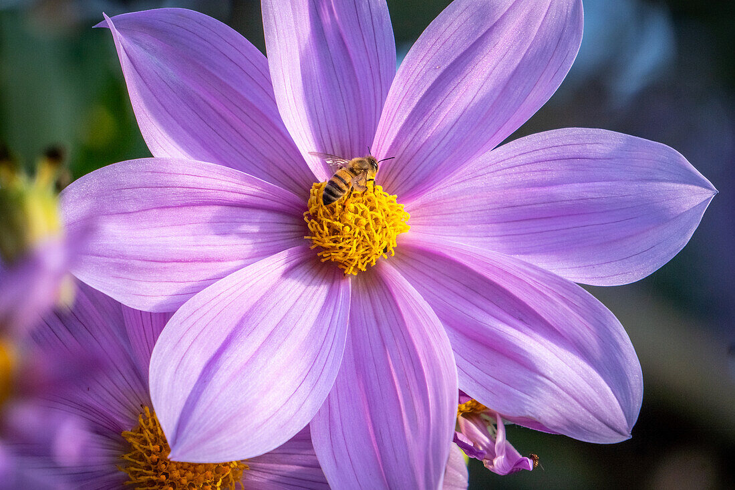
> What is the real-world size of the small insect at (347, 175) at its longest?
0.6 inches or so.
> What depth would a depth sensor at the camera report for the flower disc florets at (355, 226)?
I'd say 7.3 inches.
> Verify: width of the veined petal at (573, 203) > 0.65 inches? Write 1 for yes and 0 for no.
1
> Can I get the width of the flower disc florets at (355, 226)?
Maybe 0.8 inches.
> Please, the length of the veined petal at (573, 203)?
Roughly 2.2 inches.
> Judging from the image, how far is the small insect at (347, 175) from the flower disc florets at (355, 226)?
It comes to 0.5 inches.
> At what distance from the camera does the small insect at (347, 175) appear?
Looks like 7.0 inches.
